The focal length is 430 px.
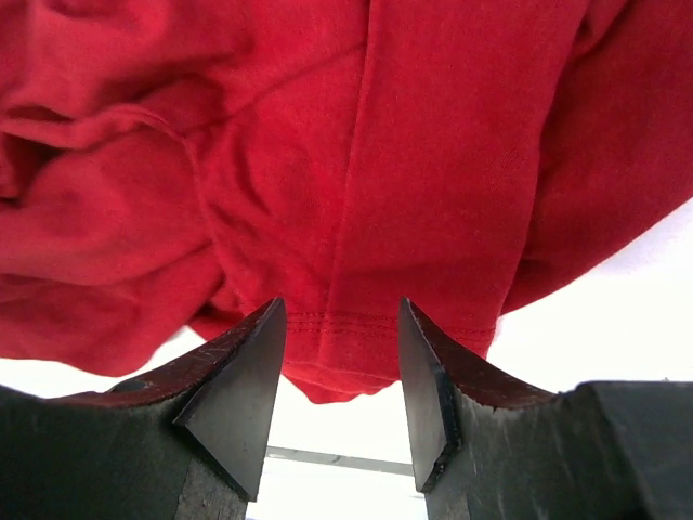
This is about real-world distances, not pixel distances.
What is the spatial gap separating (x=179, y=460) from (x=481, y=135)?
0.388ft

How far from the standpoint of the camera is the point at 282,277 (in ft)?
0.560

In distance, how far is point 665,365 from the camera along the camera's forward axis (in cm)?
17.6

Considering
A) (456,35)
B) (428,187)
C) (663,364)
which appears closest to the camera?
(456,35)

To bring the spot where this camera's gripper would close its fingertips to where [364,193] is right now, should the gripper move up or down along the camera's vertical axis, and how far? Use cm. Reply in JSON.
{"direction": "up", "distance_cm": 4.1}

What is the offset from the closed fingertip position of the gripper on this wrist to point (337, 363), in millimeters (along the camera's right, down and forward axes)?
(-2, 26, 30)

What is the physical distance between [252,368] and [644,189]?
0.131 m

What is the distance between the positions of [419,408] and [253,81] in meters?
0.116

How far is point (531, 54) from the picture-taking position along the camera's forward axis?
0.121 meters

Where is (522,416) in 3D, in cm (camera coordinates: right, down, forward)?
(1.7, 1.6, 4.3)

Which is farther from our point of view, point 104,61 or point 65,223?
point 65,223

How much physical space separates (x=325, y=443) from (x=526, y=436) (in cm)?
22.7

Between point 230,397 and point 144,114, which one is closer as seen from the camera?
point 230,397

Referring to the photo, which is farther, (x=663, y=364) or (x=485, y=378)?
(x=663, y=364)

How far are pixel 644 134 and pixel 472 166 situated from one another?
5.2 cm

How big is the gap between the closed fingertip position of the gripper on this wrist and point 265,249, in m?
0.040

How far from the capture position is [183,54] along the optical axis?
13.8 centimetres

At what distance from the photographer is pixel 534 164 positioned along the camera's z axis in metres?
0.136

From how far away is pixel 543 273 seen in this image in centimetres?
15.6

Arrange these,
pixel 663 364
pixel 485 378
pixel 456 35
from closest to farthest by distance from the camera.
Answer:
1. pixel 485 378
2. pixel 456 35
3. pixel 663 364

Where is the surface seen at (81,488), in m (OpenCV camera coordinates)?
(-0.030, 0.025, 0.047)

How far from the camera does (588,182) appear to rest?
13.9 centimetres

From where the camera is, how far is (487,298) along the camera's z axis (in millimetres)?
161

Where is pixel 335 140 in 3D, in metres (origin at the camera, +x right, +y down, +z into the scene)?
(-0.007, -0.039, 0.142)

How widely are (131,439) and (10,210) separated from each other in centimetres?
20.1

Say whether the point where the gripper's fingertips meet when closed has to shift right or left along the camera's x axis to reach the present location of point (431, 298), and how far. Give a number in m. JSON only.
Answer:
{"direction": "right", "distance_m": 0.035}

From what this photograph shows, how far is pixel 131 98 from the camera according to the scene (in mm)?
156
